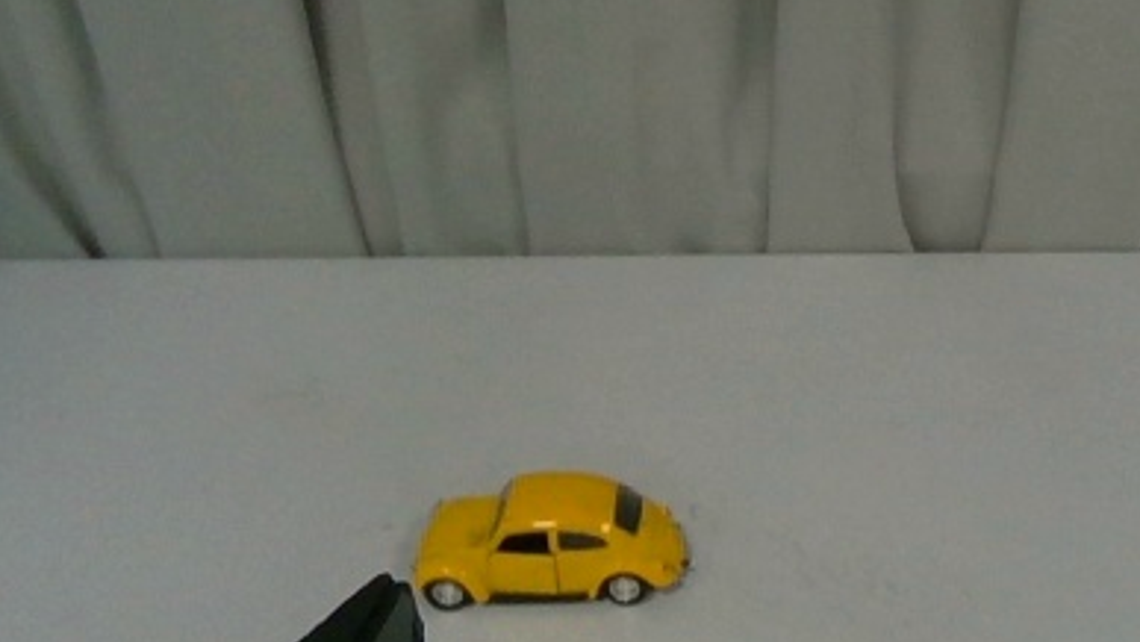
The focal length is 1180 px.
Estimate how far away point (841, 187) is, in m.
0.649
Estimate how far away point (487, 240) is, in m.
0.680
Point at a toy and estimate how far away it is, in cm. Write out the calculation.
Location: (564, 534)
Endpoints: (421, 541), (681, 537)
Span in pixels = √((681 − 421)² + (541 − 537)²) = 260 px
Actual span ≈ 9.9 cm
Distance = focal length × actual span ÷ span in pixels = 1180 × 9.9 ÷ 260 = 44.9 cm
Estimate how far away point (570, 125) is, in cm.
62.4
